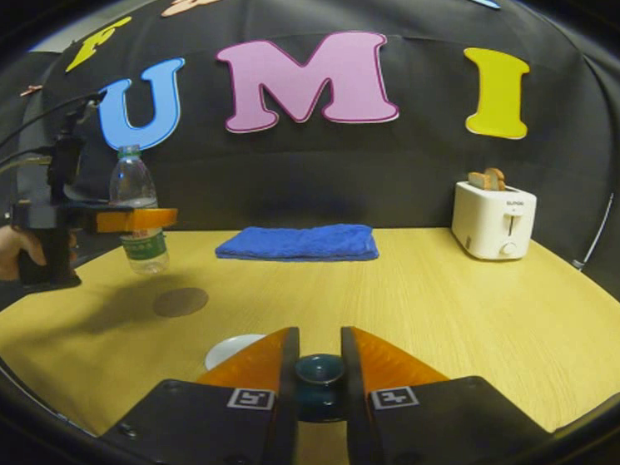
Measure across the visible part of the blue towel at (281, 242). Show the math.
True size ≈ 35.7 cm
Edges: (224, 242), (374, 242)
Size in pixels = 374 - 224 = 150 px
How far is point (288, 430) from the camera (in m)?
0.056
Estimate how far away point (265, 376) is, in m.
0.088
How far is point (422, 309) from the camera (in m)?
0.356
